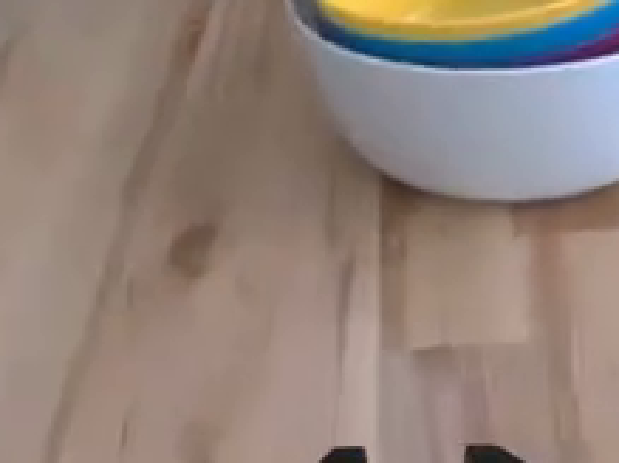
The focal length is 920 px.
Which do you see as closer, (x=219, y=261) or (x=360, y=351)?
(x=360, y=351)

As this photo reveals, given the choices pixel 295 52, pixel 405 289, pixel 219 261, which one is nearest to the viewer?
pixel 405 289

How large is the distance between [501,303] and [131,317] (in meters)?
0.120

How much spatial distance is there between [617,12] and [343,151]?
122 mm

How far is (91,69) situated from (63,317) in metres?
0.193

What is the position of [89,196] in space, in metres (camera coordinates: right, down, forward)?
(-0.087, -0.013, 0.369)

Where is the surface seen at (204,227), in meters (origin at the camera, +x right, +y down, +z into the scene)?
(-0.038, -0.001, 0.340)

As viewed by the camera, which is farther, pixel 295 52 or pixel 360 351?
pixel 295 52

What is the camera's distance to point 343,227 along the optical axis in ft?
1.074

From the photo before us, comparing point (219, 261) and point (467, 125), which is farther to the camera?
point (219, 261)

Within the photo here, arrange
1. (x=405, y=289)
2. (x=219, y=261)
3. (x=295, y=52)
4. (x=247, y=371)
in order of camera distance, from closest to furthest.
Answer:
(x=247, y=371) → (x=405, y=289) → (x=219, y=261) → (x=295, y=52)

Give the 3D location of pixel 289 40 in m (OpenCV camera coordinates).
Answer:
(-0.009, -0.092, 0.459)

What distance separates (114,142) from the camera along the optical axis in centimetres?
40.3

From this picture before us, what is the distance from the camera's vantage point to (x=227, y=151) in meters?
0.382

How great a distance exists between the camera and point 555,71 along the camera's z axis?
0.273 meters

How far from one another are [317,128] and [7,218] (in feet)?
0.425

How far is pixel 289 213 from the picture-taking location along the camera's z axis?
339mm

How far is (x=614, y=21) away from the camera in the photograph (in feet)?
0.928

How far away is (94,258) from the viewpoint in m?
0.334

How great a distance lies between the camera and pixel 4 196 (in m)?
0.378

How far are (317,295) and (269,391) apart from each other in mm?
44

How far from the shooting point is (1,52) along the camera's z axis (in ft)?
1.647

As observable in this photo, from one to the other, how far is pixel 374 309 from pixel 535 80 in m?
0.084
